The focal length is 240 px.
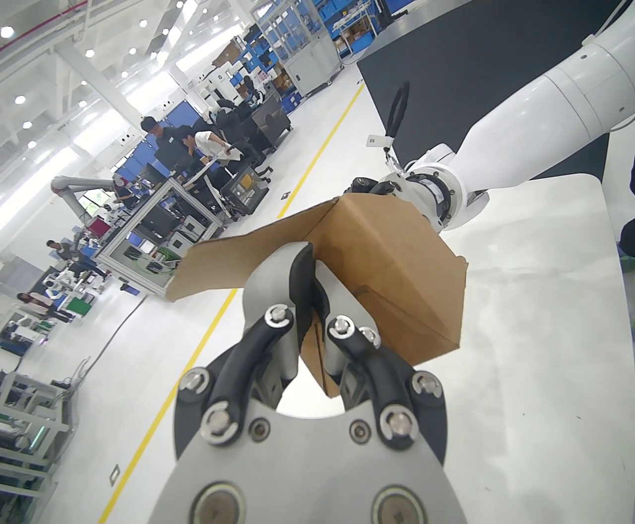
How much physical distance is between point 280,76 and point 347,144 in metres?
5.833

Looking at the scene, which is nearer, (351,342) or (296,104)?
(351,342)

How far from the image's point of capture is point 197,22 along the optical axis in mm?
5880

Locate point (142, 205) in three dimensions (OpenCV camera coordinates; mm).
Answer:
(-1862, -656, 2571)

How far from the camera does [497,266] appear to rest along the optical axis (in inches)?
14.84

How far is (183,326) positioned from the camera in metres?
2.288

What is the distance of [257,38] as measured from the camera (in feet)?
19.531

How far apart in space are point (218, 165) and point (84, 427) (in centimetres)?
342.9

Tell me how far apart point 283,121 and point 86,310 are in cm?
634.5

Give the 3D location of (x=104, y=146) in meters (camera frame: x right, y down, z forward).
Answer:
(-5.406, -3.115, 5.873)

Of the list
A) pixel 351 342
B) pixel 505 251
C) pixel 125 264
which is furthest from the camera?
pixel 125 264

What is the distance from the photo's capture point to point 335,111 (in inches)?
142.87

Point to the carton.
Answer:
[392, 279]

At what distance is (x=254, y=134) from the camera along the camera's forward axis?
12.902 feet

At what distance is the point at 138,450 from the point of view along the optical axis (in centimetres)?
164.2

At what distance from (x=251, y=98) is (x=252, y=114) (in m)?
0.720

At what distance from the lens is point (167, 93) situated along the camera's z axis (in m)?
6.204

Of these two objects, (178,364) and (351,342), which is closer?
(351,342)
